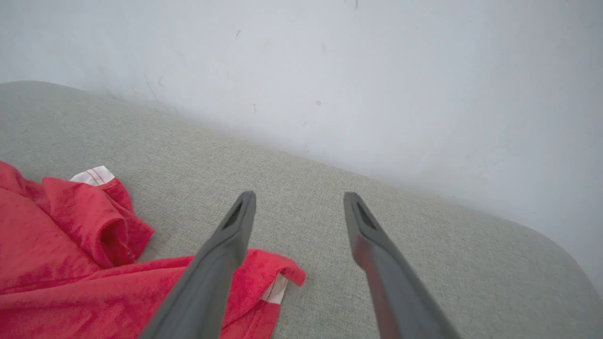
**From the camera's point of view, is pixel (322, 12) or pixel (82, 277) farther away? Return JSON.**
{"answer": "pixel (322, 12)"}

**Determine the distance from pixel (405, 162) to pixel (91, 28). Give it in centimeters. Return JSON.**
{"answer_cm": 69}

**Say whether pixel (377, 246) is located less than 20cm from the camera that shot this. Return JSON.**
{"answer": true}

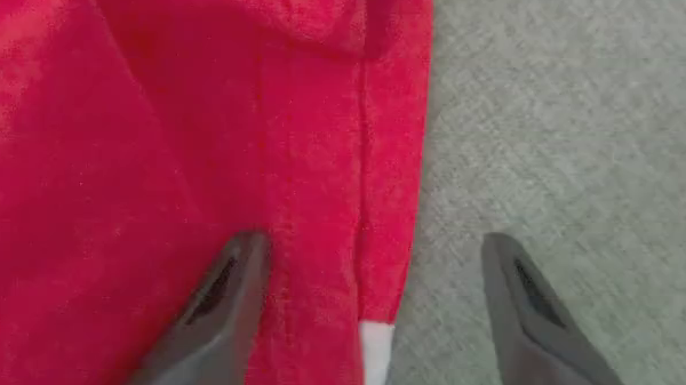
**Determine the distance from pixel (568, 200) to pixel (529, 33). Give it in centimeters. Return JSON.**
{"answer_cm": 4}

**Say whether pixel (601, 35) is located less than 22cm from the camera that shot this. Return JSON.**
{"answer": true}

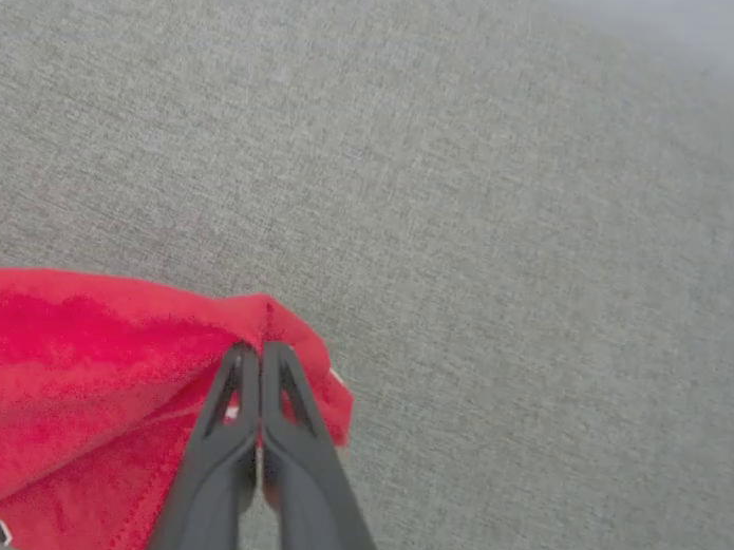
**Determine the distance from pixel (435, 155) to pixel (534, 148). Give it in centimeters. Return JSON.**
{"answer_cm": 5}

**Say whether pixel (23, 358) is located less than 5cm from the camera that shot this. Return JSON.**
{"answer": false}

